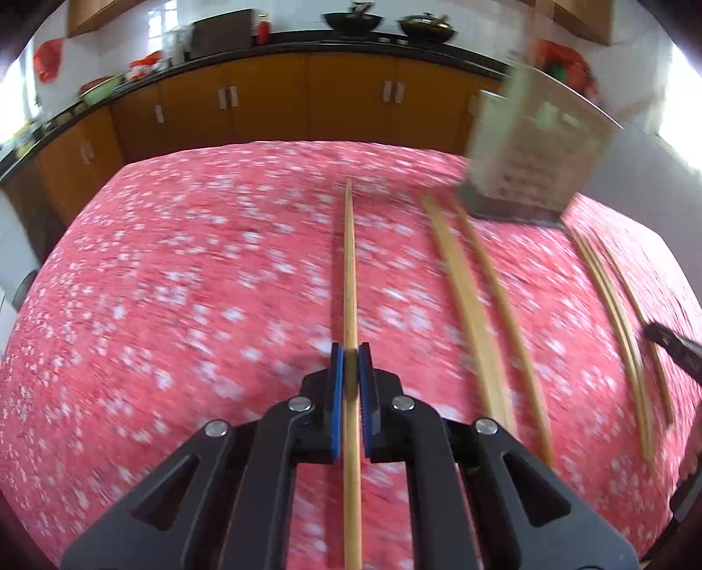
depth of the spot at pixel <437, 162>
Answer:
27.6 centimetres
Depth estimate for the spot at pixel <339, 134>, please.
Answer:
115.5 centimetres
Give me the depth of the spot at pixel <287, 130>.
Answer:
111.3 centimetres
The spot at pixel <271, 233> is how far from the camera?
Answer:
18.2 centimetres
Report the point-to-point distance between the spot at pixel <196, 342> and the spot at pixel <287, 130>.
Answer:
127.5 centimetres
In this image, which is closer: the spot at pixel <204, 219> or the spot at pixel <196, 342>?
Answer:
the spot at pixel <196, 342>
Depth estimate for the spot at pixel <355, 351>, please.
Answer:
12.3 centimetres
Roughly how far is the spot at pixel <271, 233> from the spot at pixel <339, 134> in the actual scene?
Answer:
119.6 centimetres
